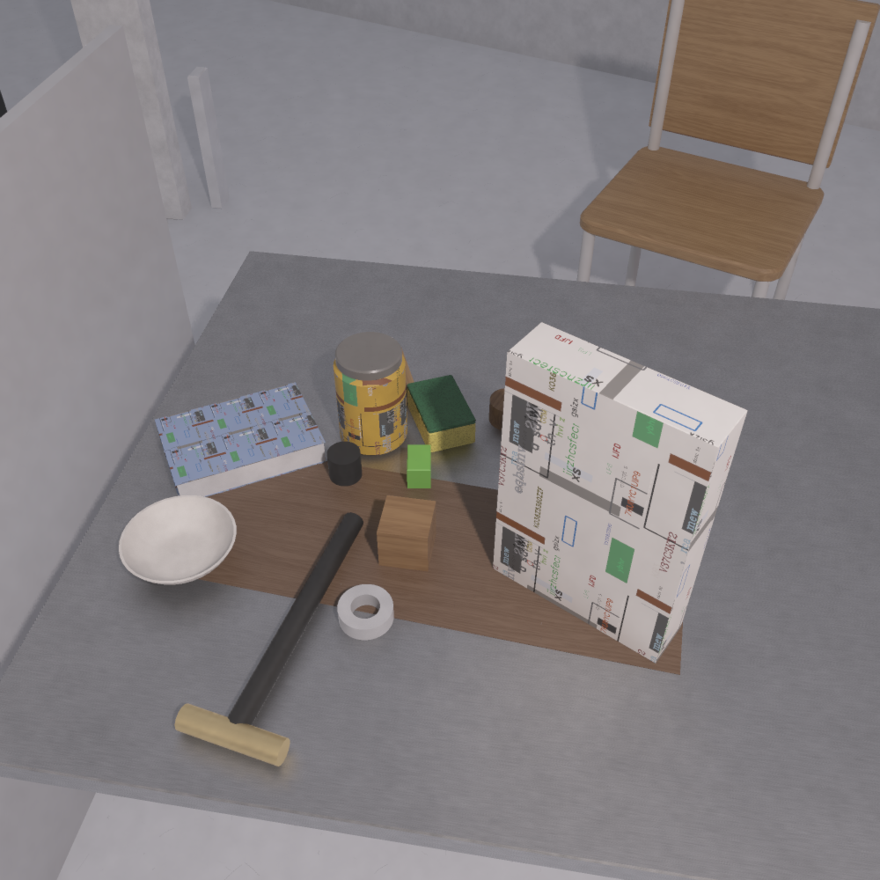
camera depth of the box at (608, 485): 85.6 cm
camera depth of pixel (448, 506): 112.6 cm
camera depth of the bowl at (177, 539): 108.2 cm
camera depth of the book at (240, 441): 116.0 cm
camera depth of pixel (400, 540): 102.3 cm
camera depth of pixel (522, 499): 94.9 cm
Distance (the box at (608, 485), the bowl at (177, 539)): 52.2 cm
pixel (551, 359) z-depth: 83.1 cm
